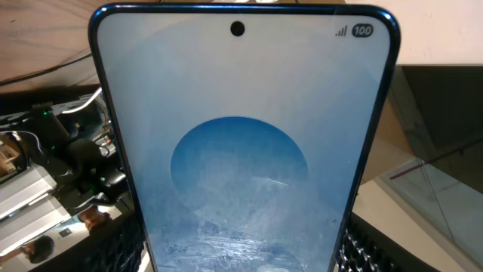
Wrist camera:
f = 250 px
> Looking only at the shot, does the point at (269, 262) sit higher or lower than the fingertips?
lower
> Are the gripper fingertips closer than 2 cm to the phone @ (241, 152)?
no
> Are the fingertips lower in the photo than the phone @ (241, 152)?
yes
